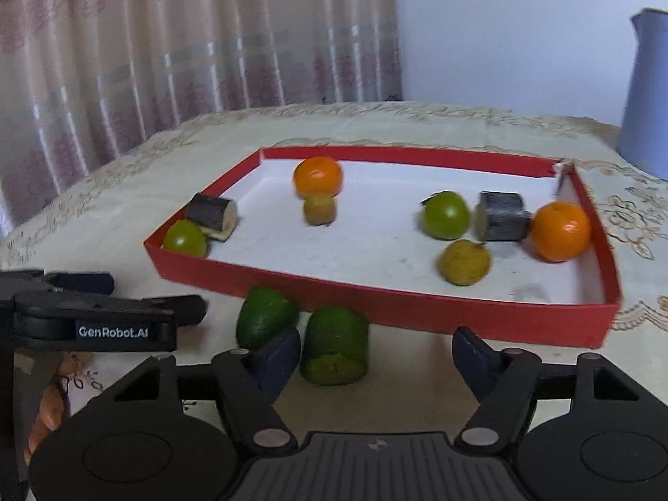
(1) How wide must the gripper open to fit around the green fruit at column 446, row 212 in cm? Tell me briefly.
Solution: Best guess: 3.4 cm.
(2) Need the closer of the green fruit at column 446, row 212 and the orange at column 560, row 231 to the camera. Tell me briefly.
Solution: I'd say the orange.
(3) How far is it from the green fruit at column 446, row 212 over to the orange at column 560, row 231 in cm? Tell me briefly.
Solution: Roughly 8.1 cm in a straight line.
